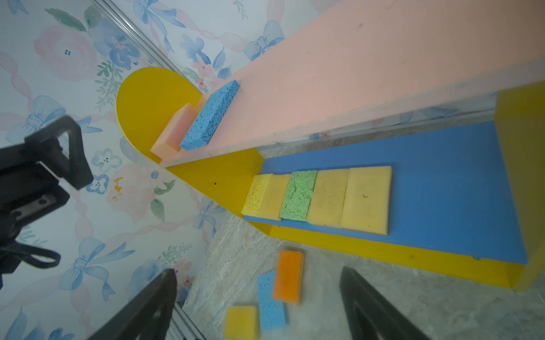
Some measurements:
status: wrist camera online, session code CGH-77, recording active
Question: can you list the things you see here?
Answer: there's a shelf with yellow sides, a pink top and a blue lower board, several coloured sponge-like blocks, floral wallpaper, and some dark gripper parts.

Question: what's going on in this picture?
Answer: a tilted robot-camera view shows a colourful shelf holding a few sponge-like blocks, with more blocks lying below it and flowery wallpaper behind.

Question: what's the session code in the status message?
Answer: the session code is CGH-77.

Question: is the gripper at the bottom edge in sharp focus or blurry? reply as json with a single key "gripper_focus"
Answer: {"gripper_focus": "blurry"}

